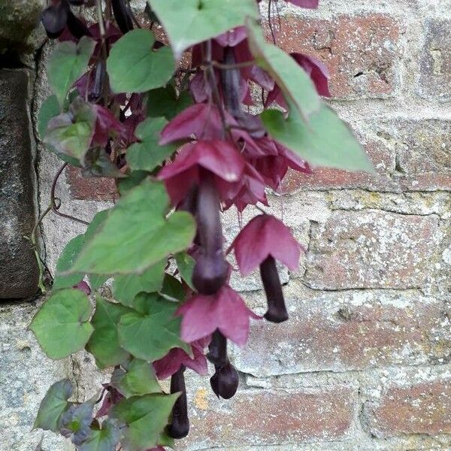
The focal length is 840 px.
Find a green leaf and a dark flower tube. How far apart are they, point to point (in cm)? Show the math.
Green leaf: pixel (136, 233), depth ≈ 41.0 cm
Dark flower tube: pixel (209, 239), depth ≈ 43.1 cm
Difference in the image plane ≈ 3.5 cm
Depth difference = 43.1 − 41.0 = 2.1 cm
Distance = √(difference in the image plane² + depth difference²) = √(3.5² + 2.1²) = 4.1 cm
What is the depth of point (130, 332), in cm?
51.7
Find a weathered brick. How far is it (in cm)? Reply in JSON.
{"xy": [346, 333], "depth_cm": 79.3}
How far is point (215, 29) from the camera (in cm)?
39.7
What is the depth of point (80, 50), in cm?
50.7
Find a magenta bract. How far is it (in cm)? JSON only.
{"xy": [216, 316], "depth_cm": 45.3}
